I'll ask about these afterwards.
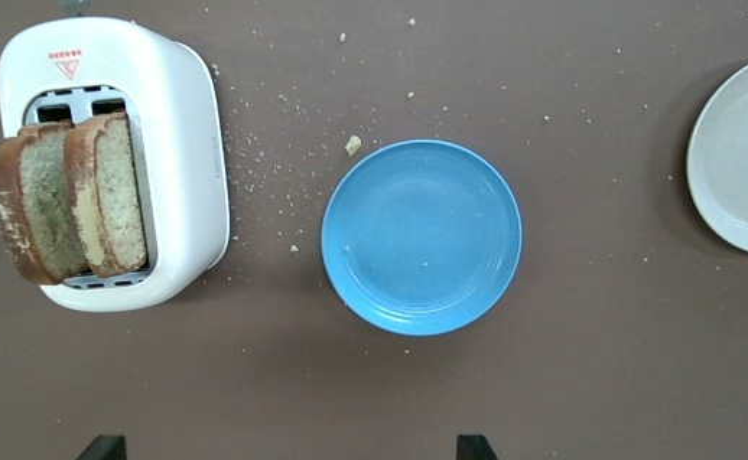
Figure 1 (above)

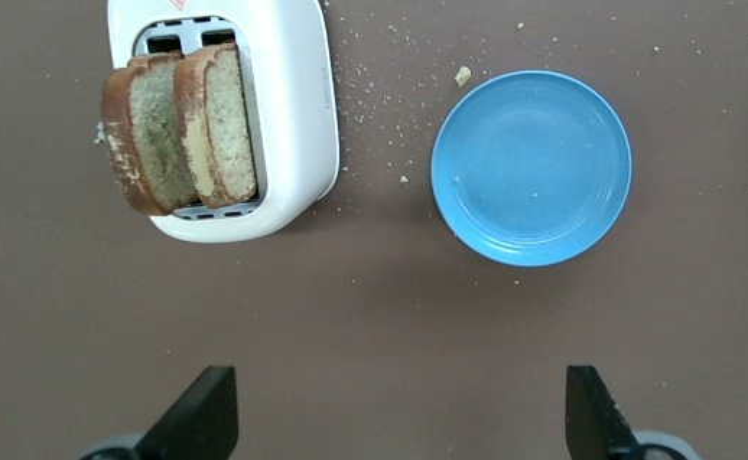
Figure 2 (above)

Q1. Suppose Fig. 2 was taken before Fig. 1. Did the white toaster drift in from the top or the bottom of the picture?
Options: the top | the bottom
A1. the top

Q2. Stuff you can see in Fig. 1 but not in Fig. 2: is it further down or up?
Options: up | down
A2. up

